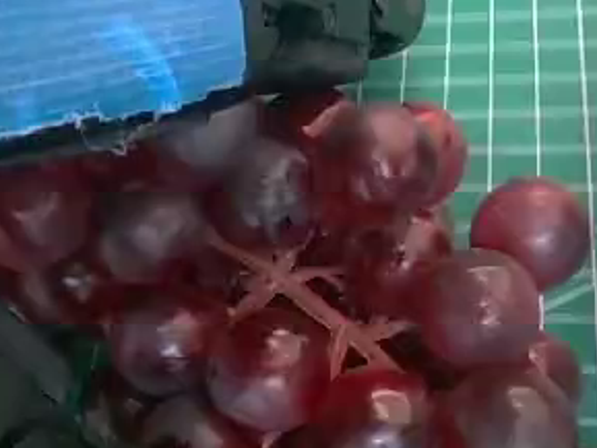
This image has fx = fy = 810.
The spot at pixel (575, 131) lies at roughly 0.18 metres from the camera.
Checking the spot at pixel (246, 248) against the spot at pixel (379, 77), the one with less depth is the spot at pixel (246, 248).
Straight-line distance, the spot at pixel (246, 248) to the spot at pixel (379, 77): 0.09 metres.
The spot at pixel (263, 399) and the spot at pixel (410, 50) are 0.12 metres apart.
